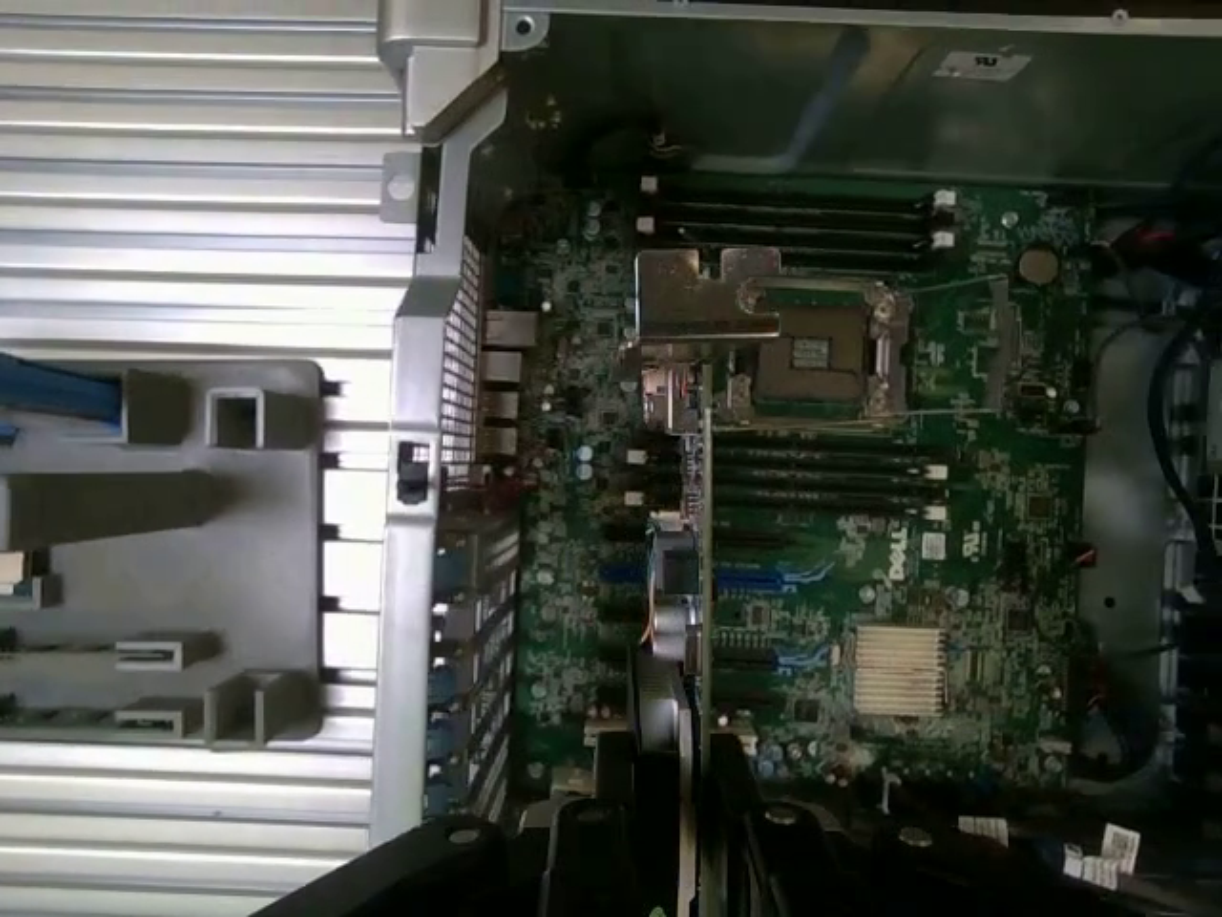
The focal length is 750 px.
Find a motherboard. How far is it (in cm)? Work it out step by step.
Pixel: (902, 421)
Endpoints: (792, 180), (799, 780)
Span in pixels = √((799 − 792)² + (780 − 180)²) = 600 px
Real span ≈ 30.5 cm
Depth = focal length × real span ÷ span in pixels = 750 × 30.5 ÷ 600 = 38.1 cm
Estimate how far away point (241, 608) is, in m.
0.402
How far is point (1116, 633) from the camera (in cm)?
37.4
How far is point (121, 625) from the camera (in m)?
0.402
